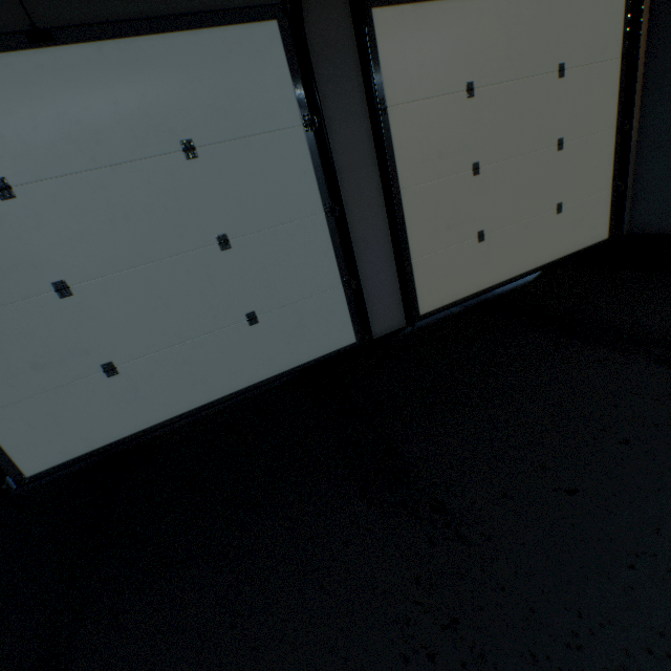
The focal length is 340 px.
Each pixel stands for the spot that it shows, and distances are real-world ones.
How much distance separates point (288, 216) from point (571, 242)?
277cm

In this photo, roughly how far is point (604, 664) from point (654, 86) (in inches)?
166

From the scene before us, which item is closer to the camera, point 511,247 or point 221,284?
point 221,284

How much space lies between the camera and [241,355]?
2322 millimetres

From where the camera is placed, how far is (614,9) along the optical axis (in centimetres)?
264

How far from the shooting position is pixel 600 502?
1.13 meters

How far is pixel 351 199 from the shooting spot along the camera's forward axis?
2320 mm

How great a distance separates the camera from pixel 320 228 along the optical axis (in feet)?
7.45

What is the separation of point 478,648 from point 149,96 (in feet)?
8.54

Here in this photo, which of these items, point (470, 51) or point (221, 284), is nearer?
point (221, 284)

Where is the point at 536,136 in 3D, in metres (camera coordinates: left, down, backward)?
(-1.62, -1.60, -2.71)

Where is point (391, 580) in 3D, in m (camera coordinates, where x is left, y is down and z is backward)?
(-0.18, 0.78, -1.07)

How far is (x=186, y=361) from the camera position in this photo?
2.19 metres

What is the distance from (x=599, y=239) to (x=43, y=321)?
4574 mm

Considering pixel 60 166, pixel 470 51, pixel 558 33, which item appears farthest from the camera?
pixel 558 33

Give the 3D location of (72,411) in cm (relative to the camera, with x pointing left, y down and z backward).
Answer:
(159, 46, -203)

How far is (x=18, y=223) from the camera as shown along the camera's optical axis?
1.70 m

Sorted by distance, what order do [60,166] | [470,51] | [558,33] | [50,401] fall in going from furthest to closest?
[558,33]
[470,51]
[50,401]
[60,166]

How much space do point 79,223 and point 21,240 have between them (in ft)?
0.90

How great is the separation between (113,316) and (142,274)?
0.30m

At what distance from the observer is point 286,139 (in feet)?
6.69

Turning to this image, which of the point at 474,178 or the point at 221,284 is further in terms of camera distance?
the point at 474,178

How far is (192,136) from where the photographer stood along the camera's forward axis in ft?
6.10
